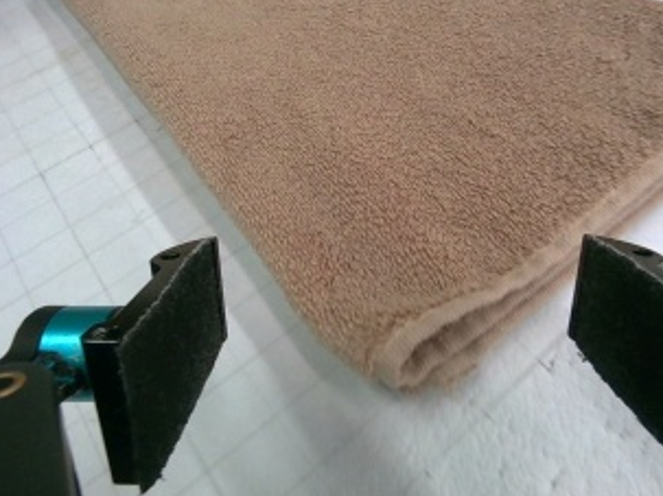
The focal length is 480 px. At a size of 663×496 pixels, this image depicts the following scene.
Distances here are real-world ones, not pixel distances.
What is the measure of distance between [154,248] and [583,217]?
14.9 cm

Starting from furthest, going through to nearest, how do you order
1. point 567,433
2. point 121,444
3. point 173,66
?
point 173,66 → point 567,433 → point 121,444

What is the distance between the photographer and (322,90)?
191 mm

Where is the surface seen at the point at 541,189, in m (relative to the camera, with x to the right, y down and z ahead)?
(0.068, -0.019, 0.151)

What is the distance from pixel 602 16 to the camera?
190mm

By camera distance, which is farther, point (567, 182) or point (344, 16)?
point (344, 16)

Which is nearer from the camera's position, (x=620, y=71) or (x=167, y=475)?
(x=167, y=475)

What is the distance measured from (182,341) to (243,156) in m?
0.105

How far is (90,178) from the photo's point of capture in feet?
0.674

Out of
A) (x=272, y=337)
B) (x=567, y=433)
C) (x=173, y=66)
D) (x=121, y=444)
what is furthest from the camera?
(x=173, y=66)

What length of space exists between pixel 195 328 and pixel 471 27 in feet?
0.583

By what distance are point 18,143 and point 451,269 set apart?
20.7 cm

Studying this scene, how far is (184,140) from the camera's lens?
0.598 feet

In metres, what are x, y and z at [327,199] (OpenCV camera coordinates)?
(-0.001, -0.016, 0.161)

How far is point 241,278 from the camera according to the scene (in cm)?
16.8

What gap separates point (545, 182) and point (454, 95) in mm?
53

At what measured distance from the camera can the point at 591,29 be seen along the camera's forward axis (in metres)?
0.189

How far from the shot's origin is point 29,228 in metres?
0.195

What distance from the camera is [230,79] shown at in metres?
0.200

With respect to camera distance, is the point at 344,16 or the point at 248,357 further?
the point at 344,16

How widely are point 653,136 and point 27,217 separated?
0.237 metres

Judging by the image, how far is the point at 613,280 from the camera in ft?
0.283

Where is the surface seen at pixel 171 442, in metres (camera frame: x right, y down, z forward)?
(-0.026, 0.032, 0.079)
